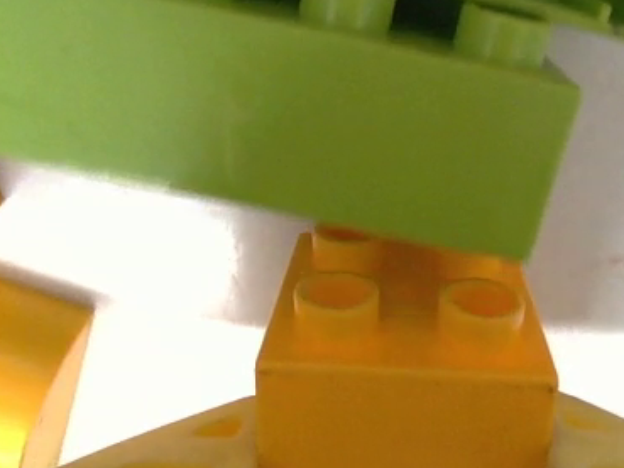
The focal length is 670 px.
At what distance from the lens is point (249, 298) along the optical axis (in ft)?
0.36

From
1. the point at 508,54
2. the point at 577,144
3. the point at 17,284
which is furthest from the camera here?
the point at 17,284

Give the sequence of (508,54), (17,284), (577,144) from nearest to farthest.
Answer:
1. (508,54)
2. (577,144)
3. (17,284)

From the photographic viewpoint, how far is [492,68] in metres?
0.06

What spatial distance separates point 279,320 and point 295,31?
33 millimetres

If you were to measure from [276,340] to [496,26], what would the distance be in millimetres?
39

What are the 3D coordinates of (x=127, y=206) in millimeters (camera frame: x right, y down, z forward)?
(-28, -4, 106)

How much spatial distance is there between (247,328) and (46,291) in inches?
1.31

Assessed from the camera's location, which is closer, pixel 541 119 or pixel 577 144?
pixel 541 119

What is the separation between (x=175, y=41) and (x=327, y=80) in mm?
14

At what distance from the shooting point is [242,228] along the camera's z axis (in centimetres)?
10.5

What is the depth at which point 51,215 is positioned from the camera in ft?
0.35

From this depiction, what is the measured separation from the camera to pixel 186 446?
0.08m

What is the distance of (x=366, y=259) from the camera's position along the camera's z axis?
0.08 m

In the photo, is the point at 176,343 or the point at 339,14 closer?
the point at 339,14

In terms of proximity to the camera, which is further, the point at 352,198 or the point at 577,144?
the point at 577,144

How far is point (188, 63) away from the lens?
63 millimetres

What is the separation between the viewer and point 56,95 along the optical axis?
0.07 m

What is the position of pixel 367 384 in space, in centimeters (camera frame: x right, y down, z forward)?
(0.6, 1.5, 6.9)

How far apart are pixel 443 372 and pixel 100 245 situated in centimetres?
6.4

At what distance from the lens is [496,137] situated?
0.06 meters

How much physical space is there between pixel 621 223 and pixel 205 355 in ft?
0.23

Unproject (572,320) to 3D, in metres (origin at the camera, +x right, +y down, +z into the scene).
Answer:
(0.042, 0.014, 0.105)
